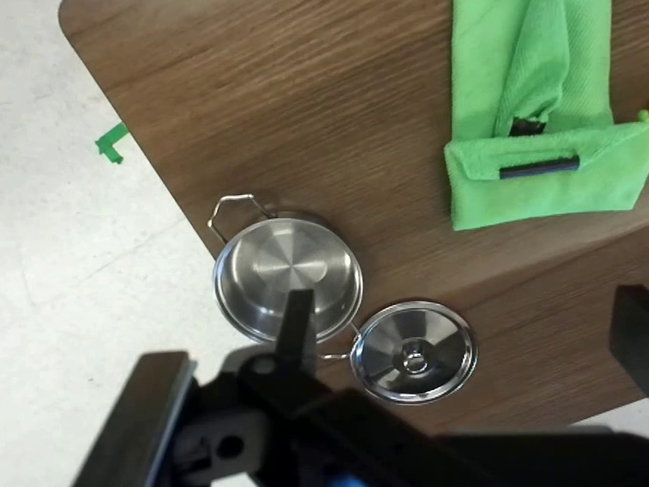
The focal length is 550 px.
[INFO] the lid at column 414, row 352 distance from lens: 0.419 m
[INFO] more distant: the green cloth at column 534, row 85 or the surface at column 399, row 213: the surface at column 399, row 213
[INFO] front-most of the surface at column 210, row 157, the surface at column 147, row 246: the surface at column 210, row 157
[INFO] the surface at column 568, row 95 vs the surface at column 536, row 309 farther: the surface at column 536, row 309
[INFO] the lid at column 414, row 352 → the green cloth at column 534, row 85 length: 0.217 m
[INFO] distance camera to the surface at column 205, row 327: 1.237 m
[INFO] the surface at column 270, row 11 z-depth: 0.315 m
